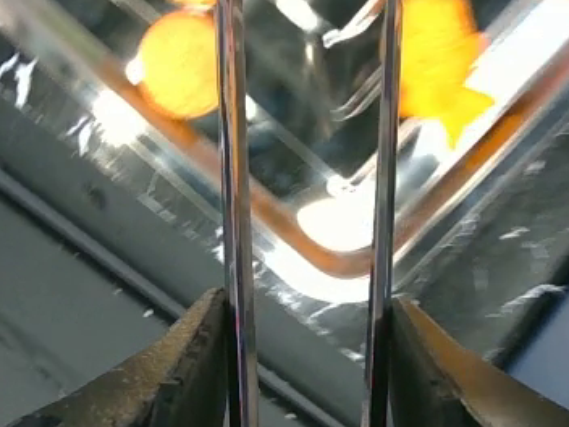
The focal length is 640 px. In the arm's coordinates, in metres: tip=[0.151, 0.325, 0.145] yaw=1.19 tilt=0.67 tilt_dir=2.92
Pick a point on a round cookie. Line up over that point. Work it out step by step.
Round cookie: pixel (178, 46)
Spot straight below the gripper: (350, 209)
Error right in the picture: about -0.070 m
Error up in the picture: about 0.069 m
Picture right, in the arm's axes = (cos(yaw), sin(yaw)) = (cos(1.19), sin(1.19)) = (0.372, 0.928)
Picture up, in the arm's axes = (-sin(yaw), cos(yaw)) = (-0.928, 0.372)
Move = error right * picture right + error up * picture up = -0.070 * (0.372, 0.928) + 0.069 * (-0.928, 0.372) = (-0.090, -0.039) m
Target = tip + move = (0.151, 0.325) + (-0.090, -0.039) = (0.061, 0.286) m
Length of the move = sqrt((-0.090)^2 + (-0.039)^2) = 0.098 m
Already lined up (within 0.02 m)? 0.098 >= 0.02, so no
